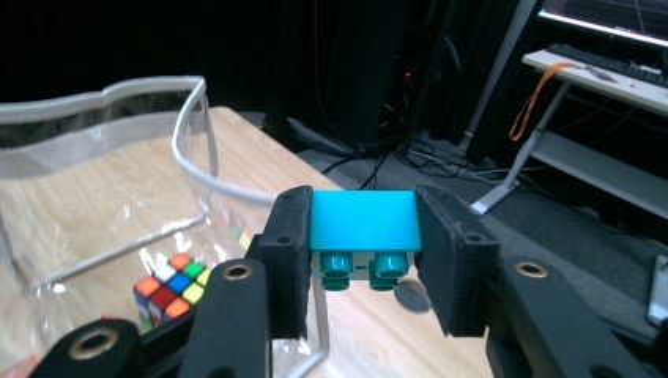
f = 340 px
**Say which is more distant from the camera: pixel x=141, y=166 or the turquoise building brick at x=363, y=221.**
Pixel x=141, y=166 is further.

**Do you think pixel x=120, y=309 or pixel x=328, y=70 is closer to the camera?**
Pixel x=120, y=309 is the nearer one.

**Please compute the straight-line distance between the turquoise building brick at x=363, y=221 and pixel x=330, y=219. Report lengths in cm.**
I'd say 0.9 cm.

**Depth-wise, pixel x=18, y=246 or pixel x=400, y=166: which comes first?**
The closer one is pixel x=18, y=246.

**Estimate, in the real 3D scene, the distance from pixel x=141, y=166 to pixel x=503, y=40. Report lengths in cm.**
It comes to 204.2 cm.

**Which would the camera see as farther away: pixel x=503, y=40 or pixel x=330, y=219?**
Pixel x=503, y=40 is deeper.

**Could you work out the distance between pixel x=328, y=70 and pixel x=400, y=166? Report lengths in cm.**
Best guess: 66.2 cm.

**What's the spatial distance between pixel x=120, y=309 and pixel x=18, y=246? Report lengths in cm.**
My estimate is 10.4 cm.

